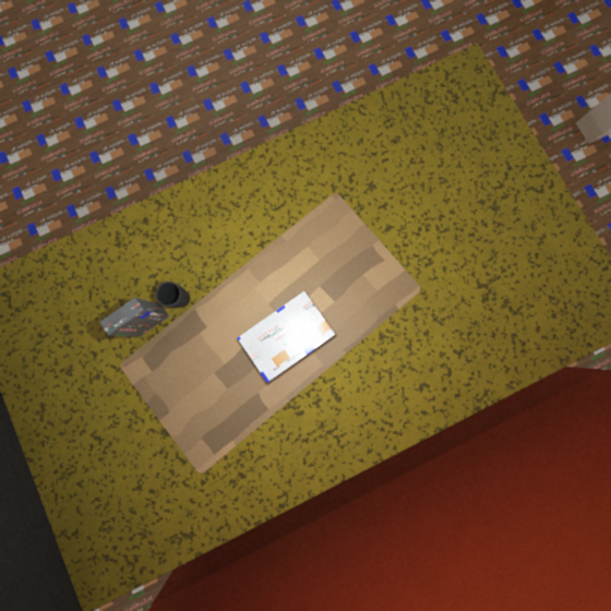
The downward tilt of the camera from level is 83°.
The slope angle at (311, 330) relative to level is 0°.
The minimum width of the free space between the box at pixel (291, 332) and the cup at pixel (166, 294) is 15 centimetres.
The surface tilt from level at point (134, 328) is 90°.
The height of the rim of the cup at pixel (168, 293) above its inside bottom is 8 centimetres.
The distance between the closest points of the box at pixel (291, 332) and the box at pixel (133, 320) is 19 centimetres.
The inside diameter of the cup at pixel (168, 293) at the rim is 5 centimetres.
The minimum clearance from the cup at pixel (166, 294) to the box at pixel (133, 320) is 2 centimetres.
